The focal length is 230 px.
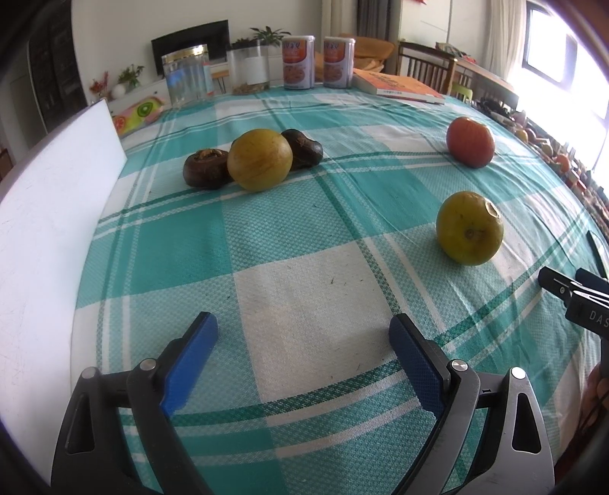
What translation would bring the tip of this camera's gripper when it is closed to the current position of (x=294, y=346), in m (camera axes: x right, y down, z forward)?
(-0.003, 0.010, -0.024)

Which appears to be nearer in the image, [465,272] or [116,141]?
[465,272]

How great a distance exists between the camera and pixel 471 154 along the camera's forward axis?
203 mm

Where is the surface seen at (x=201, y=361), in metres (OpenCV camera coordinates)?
(-0.043, 0.047, 0.087)

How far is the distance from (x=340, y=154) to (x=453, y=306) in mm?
168

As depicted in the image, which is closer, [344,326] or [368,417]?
[368,417]

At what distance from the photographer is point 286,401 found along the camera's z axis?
9.0 centimetres

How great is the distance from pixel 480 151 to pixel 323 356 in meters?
0.27

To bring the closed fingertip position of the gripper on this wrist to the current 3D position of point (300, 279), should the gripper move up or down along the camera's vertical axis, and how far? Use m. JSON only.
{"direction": "up", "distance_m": 0.020}

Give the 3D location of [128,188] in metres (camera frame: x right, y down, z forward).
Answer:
(-0.184, -0.068, 0.194)

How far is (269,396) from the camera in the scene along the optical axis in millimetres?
92

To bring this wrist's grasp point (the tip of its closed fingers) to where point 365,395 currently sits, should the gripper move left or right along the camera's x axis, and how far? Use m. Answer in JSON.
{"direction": "right", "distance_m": 0.030}

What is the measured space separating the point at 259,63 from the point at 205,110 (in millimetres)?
145

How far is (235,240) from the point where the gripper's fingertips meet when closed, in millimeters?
62

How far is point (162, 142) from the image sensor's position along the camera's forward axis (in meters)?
0.26

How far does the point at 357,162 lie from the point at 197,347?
19.6 centimetres

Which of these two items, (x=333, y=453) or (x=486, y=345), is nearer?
(x=333, y=453)

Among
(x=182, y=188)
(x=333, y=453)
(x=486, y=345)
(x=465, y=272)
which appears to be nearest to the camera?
(x=333, y=453)

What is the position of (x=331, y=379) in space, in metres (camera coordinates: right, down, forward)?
(0.014, 0.058, 0.096)

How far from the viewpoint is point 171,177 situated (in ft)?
0.65

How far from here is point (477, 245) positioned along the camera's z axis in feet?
0.36

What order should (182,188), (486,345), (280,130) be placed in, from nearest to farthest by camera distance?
(486,345)
(182,188)
(280,130)

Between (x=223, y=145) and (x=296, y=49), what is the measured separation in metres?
0.28

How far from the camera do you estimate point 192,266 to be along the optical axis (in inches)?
5.32

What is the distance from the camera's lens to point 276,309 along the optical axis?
0.389 ft

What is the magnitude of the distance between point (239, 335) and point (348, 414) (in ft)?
0.21

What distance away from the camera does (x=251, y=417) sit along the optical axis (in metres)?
0.09
